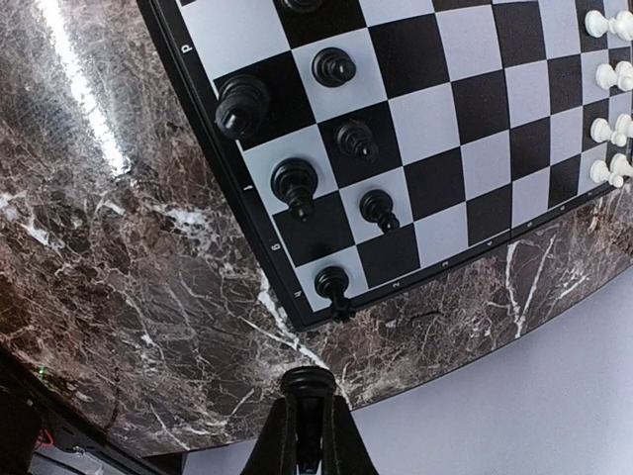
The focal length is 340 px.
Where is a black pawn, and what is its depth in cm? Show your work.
Position in the image: (377, 203)
Edges: (372, 191), (384, 233)
Span in pixels = √((384 - 372)² + (233 - 191)²) = 44 px
Actual span ≈ 2.0 cm
Distance = focal length · actual span / span in pixels = 340 · 2.0 / 44 = 15.5 cm
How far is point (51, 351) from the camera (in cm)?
19.0
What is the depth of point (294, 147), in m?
0.14
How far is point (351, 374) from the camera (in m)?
0.25
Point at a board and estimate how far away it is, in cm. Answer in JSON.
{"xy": [478, 98], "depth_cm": 13.5}
